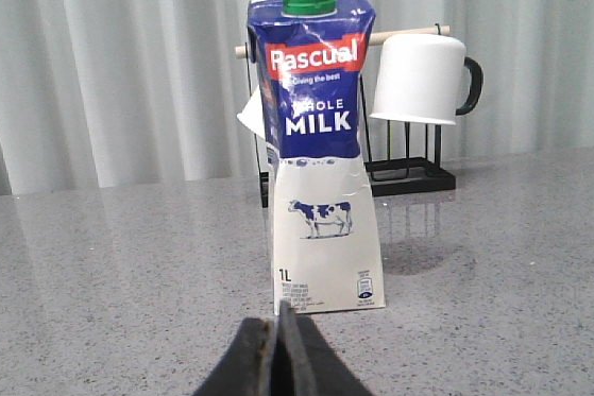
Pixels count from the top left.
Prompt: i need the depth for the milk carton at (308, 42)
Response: The camera is 29.2 cm from the milk carton at (308, 42).

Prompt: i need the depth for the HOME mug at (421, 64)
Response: The camera is 53.9 cm from the HOME mug at (421, 64).

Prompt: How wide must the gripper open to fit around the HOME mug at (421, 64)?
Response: Probably around 8.7 cm.

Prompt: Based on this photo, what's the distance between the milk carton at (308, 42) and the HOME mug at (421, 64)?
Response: Around 28.8 cm.

